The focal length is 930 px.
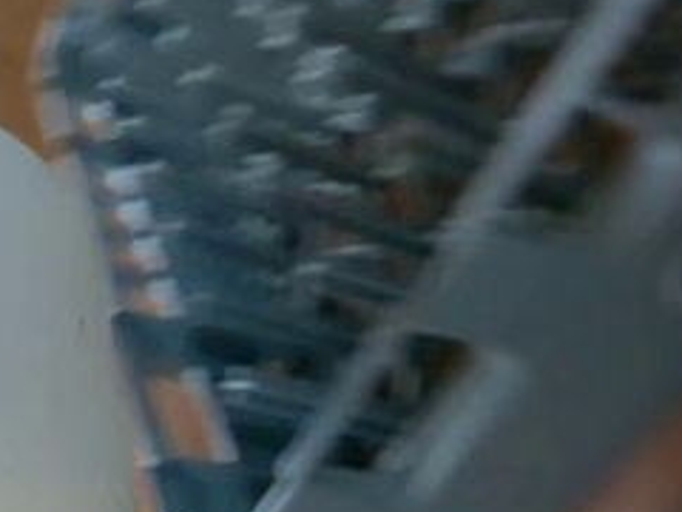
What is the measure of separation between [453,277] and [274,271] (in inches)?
8.05

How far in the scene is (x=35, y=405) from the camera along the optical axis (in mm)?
80

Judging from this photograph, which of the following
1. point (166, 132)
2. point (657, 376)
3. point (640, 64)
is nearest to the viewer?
point (640, 64)

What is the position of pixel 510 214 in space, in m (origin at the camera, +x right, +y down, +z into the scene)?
(0.040, -0.010, 0.246)

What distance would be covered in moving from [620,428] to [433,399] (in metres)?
0.059

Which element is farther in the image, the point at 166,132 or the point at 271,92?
the point at 166,132

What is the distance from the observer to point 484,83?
15.31 inches

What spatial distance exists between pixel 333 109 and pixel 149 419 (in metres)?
0.182

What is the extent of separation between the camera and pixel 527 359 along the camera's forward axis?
0.275 m

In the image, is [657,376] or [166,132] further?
[166,132]

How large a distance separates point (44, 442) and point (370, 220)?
0.300m

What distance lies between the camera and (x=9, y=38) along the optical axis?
0.801m

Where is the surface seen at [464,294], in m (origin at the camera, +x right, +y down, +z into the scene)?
(0.030, 0.010, 0.254)

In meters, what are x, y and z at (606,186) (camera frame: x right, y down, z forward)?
(0.066, -0.018, 0.259)

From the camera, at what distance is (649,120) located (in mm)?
249

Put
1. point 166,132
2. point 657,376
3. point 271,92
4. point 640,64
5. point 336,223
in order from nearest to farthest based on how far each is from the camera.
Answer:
point 640,64 → point 657,376 → point 336,223 → point 271,92 → point 166,132

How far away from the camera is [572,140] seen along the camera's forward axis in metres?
0.244

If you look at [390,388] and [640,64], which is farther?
[390,388]

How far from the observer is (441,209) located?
0.391 meters

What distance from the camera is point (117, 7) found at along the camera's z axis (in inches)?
24.80

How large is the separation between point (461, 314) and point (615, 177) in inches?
2.02

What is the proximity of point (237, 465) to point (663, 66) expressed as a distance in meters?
0.218

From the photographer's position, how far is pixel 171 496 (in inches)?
13.40
